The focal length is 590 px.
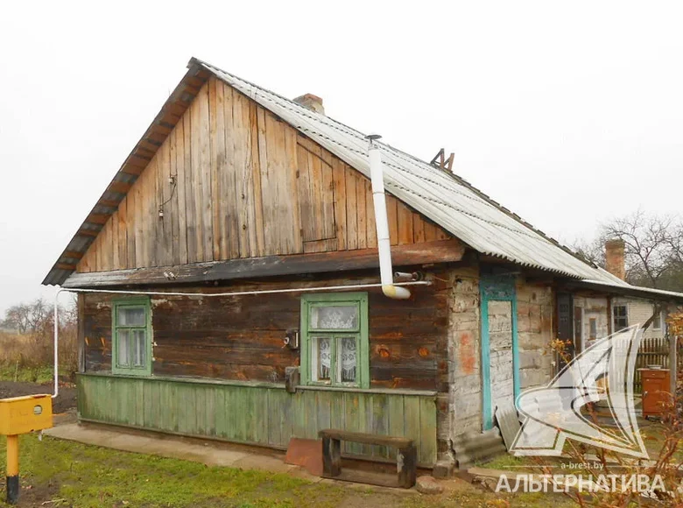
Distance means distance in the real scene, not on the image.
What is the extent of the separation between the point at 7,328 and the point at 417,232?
5683 centimetres

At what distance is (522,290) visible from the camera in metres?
9.73

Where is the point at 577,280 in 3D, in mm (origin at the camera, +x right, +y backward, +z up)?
(4153, -10461, -470)

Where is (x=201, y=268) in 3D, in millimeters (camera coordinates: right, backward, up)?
(-2251, -9578, -233)

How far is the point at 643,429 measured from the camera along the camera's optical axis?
1019 centimetres

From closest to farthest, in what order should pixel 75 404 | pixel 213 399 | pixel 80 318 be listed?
pixel 213 399 < pixel 80 318 < pixel 75 404

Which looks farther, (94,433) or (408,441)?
(94,433)

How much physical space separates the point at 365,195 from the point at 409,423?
9.75 feet

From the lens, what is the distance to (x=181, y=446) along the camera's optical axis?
31.2 feet

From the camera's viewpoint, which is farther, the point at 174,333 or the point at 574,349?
the point at 574,349

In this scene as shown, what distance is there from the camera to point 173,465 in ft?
27.3

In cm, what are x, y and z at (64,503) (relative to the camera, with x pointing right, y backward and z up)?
(-319, -685, -287)

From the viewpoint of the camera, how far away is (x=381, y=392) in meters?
7.68

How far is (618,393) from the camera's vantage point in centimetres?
1284

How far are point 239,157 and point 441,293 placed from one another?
13.3ft

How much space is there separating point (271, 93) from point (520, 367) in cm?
670

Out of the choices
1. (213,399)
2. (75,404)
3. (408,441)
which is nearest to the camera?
(408,441)

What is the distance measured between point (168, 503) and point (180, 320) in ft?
12.3

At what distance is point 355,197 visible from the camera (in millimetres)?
7980

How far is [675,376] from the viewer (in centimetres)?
938

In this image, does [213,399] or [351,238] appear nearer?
[351,238]

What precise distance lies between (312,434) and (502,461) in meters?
2.58

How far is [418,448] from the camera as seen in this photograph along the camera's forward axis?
734 cm
